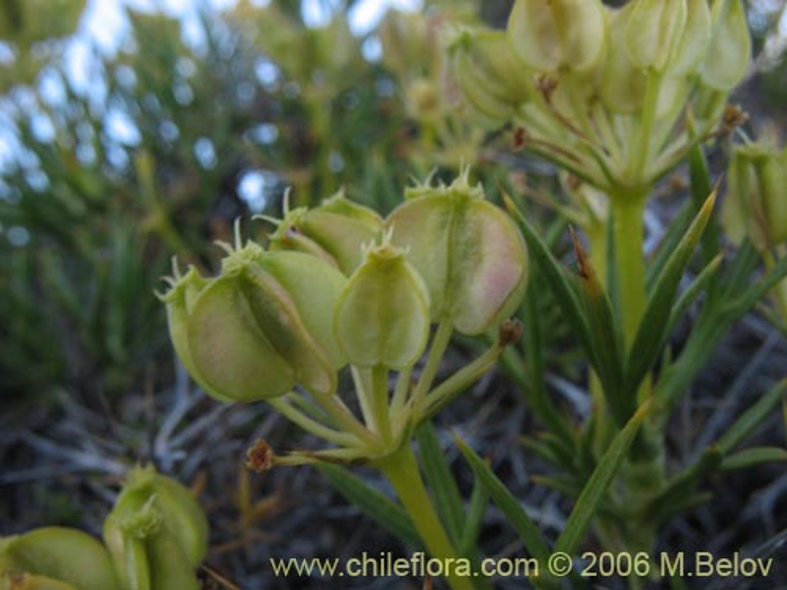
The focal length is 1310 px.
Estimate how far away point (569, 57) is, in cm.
9.8
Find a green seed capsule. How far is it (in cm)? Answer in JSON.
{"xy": [258, 324], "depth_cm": 8.6}
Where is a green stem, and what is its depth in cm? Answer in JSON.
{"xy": [630, 257], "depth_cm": 10.2}
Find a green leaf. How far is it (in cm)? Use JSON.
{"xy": [663, 302], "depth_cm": 9.2}
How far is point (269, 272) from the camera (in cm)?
8.6
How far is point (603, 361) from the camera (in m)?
0.096
